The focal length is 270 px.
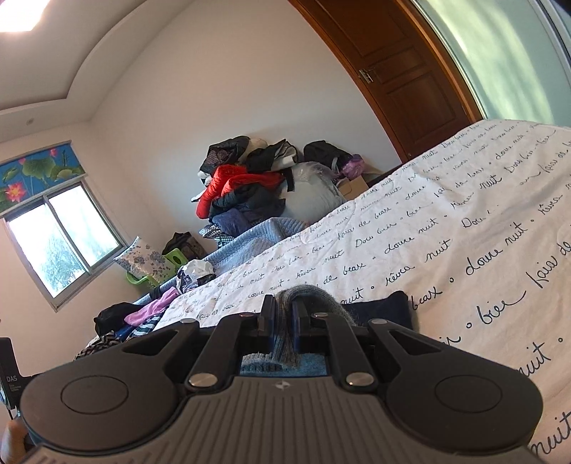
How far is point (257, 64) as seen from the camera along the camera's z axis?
6.851 feet

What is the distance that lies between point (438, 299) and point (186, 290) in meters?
1.010

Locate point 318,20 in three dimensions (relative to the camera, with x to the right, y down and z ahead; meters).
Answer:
(0.320, -1.962, 1.801)

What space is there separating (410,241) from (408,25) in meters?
2.546

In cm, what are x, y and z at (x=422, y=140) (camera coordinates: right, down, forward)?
(128.5, -89.5, 211.0)

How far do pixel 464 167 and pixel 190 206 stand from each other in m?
2.758

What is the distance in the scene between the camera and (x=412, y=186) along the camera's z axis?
48.5cm

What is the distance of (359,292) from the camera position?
0.337 meters

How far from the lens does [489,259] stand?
21.8cm

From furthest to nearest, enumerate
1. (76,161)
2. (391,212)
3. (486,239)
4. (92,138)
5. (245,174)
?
(92,138)
(76,161)
(245,174)
(391,212)
(486,239)

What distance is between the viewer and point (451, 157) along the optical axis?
461 mm

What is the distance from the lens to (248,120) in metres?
2.315

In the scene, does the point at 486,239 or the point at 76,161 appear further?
the point at 76,161

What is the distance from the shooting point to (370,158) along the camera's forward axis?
2.278m

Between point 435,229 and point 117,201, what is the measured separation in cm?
313.1

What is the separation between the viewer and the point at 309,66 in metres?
2.031
